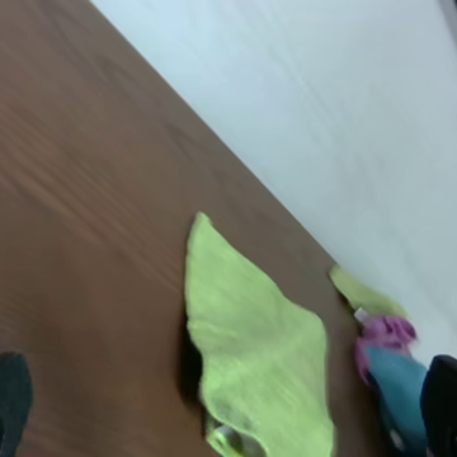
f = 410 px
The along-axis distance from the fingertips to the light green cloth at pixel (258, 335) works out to 28.7 centimetres.
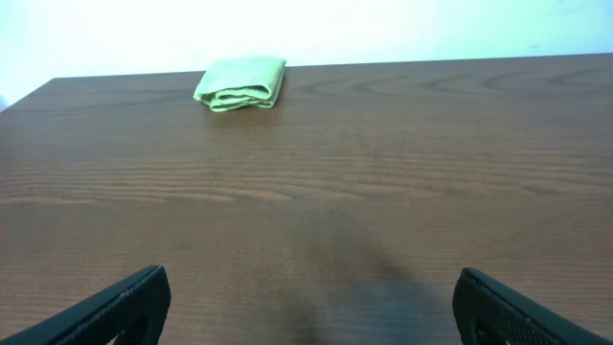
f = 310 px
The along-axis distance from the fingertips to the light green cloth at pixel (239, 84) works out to 39.4 centimetres.
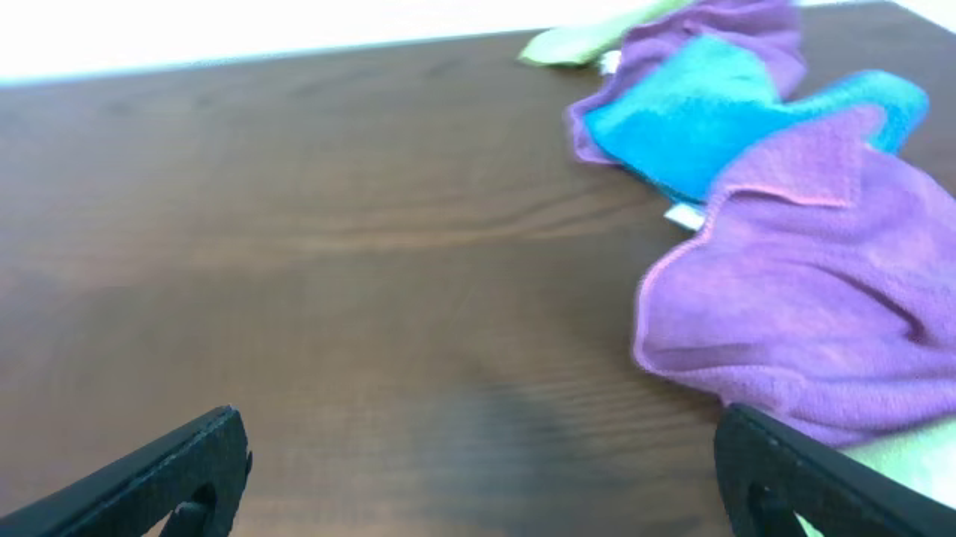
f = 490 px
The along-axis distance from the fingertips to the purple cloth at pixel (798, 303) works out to 14.2 centimetres.
